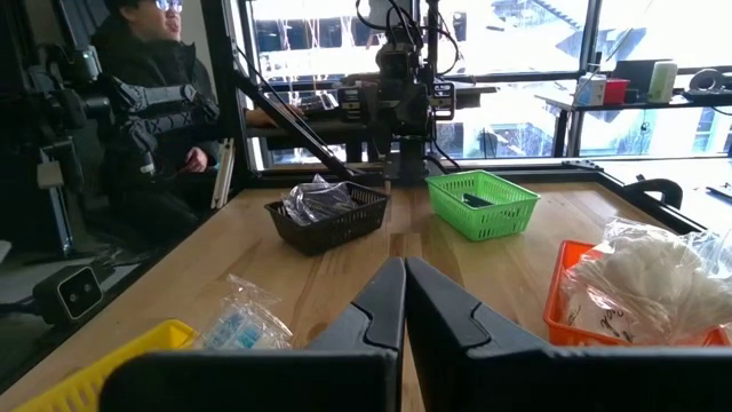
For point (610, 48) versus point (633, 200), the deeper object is point (610, 48).
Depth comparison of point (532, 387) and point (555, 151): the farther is point (555, 151).
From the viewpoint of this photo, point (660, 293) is 0.28 meters away.
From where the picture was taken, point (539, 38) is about 3.27 meters away.
